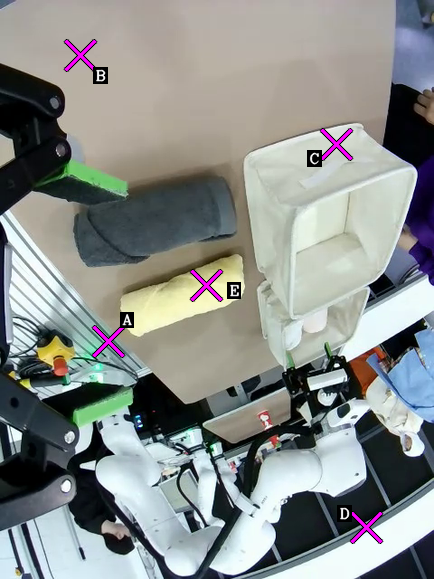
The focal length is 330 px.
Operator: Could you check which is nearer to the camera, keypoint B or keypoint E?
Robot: keypoint B
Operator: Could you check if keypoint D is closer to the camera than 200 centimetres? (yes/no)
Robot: no
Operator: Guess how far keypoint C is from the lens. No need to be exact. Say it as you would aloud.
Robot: forty-three centimetres
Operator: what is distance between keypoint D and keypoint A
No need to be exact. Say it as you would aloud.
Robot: four hundred seventeen centimetres
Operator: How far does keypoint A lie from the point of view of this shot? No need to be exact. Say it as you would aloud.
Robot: ninety-two centimetres
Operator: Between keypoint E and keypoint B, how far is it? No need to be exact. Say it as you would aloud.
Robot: thirty-nine centimetres
